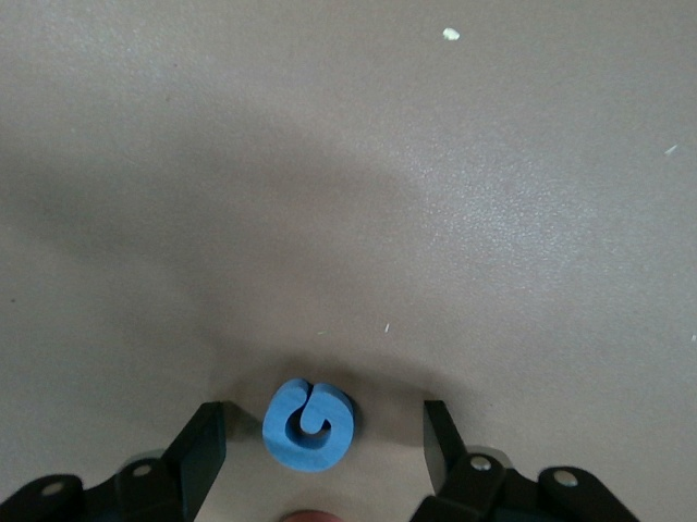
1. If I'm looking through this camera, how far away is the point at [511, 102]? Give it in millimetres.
About 136 mm from the camera.
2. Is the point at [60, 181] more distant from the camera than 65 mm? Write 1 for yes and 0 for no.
1
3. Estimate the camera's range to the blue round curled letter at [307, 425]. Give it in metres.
Roughly 0.145 m from the viewpoint.
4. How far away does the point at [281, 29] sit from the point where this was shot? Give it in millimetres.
The point at [281, 29] sits about 132 mm away.
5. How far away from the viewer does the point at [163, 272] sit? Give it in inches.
Roughly 5.7 in.
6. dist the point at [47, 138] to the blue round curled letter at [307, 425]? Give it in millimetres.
They're about 129 mm apart.
